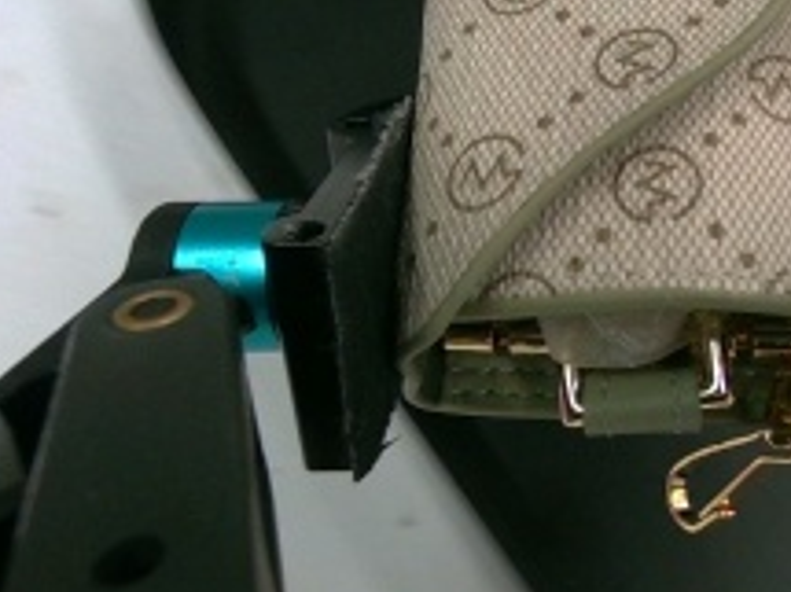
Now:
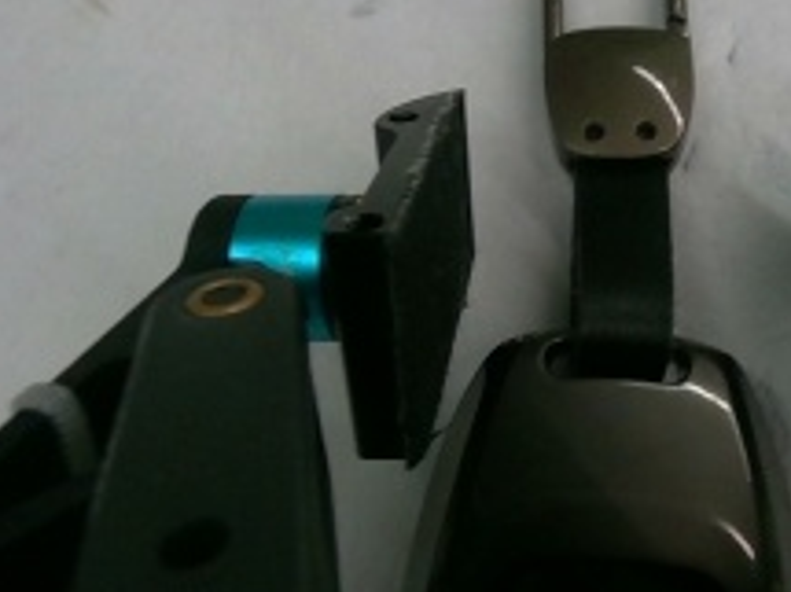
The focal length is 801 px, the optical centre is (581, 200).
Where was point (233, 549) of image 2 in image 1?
on the gripper
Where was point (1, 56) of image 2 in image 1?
out of view
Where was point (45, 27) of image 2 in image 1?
out of view
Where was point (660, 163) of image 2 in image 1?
moved
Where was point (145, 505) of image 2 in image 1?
on the gripper
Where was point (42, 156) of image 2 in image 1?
out of view
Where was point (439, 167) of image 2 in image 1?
on the gripper
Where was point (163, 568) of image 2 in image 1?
on the gripper
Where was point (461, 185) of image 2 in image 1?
on the gripper
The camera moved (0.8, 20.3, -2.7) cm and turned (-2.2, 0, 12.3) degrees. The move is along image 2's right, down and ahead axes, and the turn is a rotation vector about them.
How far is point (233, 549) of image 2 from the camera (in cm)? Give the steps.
Same point in image 1: it moves with the camera, so can't triangulate
Depth ≈ 4.6 cm
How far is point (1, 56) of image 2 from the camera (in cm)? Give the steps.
Same point in image 1: out of view, so can't triangulate
Depth ≈ 11.4 cm
